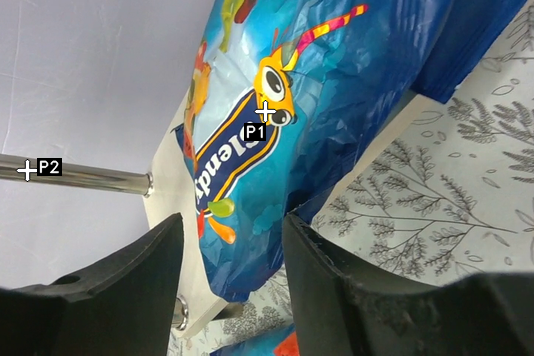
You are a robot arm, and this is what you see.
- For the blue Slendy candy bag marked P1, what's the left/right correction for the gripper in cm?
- right by 1.5 cm
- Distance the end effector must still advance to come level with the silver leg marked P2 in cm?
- approx. 12.4 cm
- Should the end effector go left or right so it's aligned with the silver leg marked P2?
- left
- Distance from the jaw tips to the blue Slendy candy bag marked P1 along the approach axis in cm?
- approx. 3.3 cm
